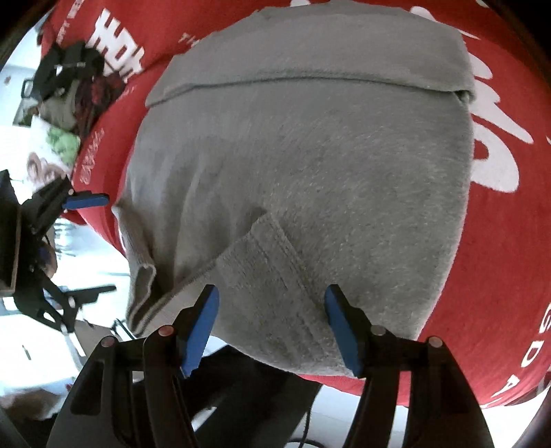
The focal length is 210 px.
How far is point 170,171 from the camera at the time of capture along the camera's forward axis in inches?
8.34

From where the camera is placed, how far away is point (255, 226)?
151mm

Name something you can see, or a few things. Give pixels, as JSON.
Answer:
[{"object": "red cloth", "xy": [509, 241]}]

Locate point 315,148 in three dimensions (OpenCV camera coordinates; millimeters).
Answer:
(32, -62, 141)

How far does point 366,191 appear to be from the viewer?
0.124 m

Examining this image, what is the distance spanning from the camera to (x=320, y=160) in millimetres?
138

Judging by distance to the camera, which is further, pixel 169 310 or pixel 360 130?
pixel 169 310

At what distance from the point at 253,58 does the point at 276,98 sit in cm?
7.3

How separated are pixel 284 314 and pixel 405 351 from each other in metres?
0.089

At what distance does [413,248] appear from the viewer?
109 millimetres

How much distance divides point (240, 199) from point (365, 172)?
0.094m

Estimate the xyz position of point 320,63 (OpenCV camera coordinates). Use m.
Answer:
(0.045, -0.154, 0.141)

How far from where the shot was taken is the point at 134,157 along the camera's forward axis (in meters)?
0.258

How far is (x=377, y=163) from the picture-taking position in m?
0.121

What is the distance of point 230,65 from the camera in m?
0.184

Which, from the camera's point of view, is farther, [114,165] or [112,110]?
[112,110]

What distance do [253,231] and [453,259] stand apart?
0.139m

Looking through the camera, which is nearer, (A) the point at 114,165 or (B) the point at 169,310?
(B) the point at 169,310
